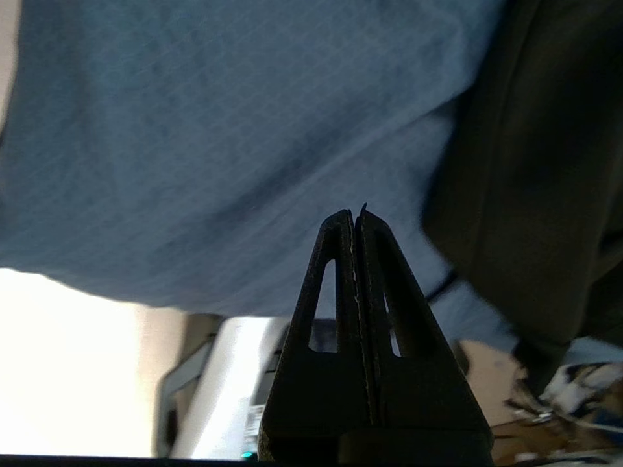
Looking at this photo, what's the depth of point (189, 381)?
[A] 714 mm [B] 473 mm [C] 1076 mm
[A] 714 mm

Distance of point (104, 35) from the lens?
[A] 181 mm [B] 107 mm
[A] 181 mm

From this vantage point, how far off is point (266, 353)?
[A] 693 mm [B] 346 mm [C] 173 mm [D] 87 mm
[A] 693 mm

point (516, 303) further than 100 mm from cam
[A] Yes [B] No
[A] Yes

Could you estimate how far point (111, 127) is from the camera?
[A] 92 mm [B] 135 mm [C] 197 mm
[C] 197 mm

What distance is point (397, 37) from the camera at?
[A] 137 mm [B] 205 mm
[B] 205 mm

